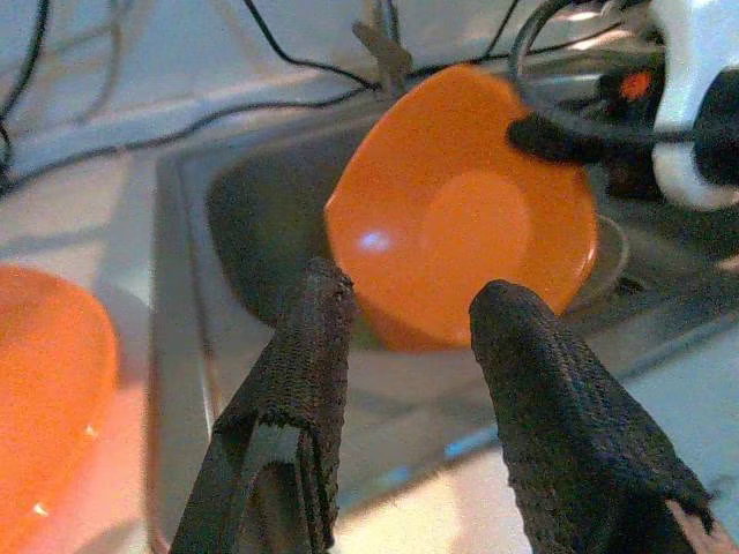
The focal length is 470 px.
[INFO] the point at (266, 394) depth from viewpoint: 2.5 in
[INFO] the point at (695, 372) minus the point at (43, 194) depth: -10.3 in
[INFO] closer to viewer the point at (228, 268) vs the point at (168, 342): The point at (168, 342)
